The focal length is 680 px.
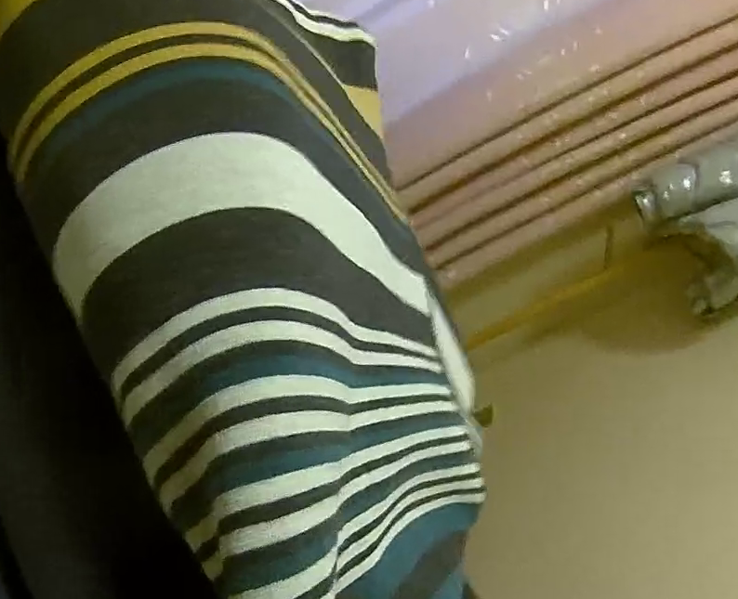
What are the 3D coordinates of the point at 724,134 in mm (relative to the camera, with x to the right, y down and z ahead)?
(1098, -562, 1928)

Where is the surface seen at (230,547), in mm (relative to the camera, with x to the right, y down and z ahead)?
(-19, 34, 89)

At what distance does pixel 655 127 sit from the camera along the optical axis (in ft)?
6.37

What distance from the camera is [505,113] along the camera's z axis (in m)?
1.96

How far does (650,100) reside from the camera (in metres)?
1.89

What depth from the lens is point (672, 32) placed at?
5.765 ft

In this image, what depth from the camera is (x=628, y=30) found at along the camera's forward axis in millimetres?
1773

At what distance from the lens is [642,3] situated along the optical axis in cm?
171.9

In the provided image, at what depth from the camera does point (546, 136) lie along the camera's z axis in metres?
1.99

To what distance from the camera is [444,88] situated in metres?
1.92

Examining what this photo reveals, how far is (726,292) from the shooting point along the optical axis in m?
1.96
